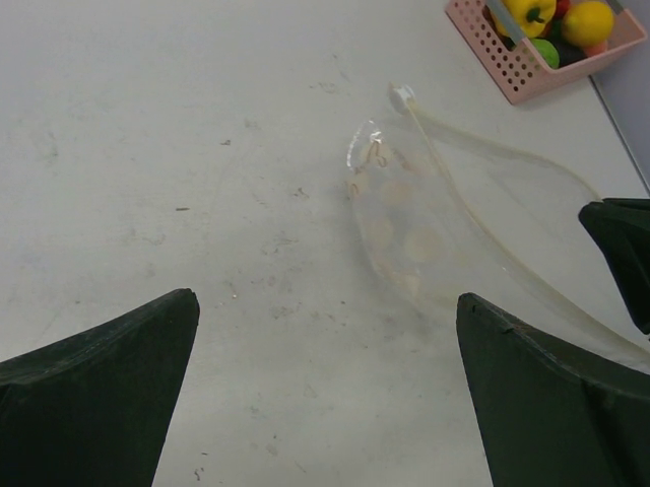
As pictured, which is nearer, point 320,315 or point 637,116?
point 320,315

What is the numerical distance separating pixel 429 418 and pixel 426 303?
0.393ft

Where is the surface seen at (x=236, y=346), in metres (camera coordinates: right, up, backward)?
(-0.081, -0.095, -0.405)

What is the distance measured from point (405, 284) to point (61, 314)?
330 mm

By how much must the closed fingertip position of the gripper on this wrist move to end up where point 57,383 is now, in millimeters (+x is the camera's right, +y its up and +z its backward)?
(-48, -6, 71)

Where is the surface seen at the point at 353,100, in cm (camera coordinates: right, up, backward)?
(3.7, 18.2, -56.1)

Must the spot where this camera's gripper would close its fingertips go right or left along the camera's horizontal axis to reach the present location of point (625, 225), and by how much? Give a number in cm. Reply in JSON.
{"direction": "right", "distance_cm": 15.9}

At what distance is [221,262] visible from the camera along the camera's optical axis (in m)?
0.429

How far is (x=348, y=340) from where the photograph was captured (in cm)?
44.0

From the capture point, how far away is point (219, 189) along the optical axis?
45.7cm

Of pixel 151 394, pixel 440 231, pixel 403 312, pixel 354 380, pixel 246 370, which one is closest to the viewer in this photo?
pixel 151 394

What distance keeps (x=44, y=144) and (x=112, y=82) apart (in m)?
0.097

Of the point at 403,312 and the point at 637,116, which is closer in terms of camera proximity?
the point at 403,312

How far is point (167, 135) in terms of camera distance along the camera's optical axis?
461mm

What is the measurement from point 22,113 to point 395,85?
0.428 meters

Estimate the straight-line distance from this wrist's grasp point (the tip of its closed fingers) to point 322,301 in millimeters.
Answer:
300

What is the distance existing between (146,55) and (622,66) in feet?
2.597

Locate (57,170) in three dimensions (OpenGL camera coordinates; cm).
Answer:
(-24.7, 6.7, -41.3)

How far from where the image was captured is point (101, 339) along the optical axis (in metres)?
0.098

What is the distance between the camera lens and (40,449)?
0.244ft

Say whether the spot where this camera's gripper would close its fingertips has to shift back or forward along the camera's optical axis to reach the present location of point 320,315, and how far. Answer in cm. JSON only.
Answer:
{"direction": "forward", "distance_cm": 29.2}

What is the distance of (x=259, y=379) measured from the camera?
0.400 m

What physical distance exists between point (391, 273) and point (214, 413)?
9.01 inches

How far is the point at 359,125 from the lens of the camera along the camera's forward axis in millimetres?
549

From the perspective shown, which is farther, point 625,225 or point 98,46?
point 98,46

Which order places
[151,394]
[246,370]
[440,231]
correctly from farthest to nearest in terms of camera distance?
[440,231] > [246,370] > [151,394]

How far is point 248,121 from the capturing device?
0.499m
